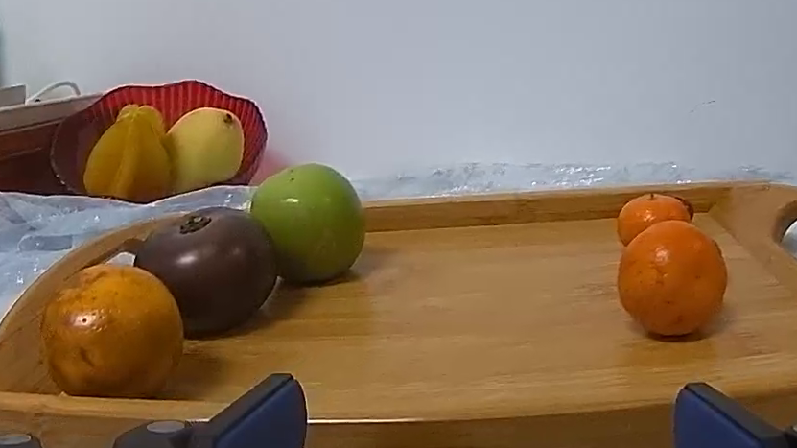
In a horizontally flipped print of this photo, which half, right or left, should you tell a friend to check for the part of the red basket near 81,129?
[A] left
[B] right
[B] right

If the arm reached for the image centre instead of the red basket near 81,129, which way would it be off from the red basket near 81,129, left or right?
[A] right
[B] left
[A] right

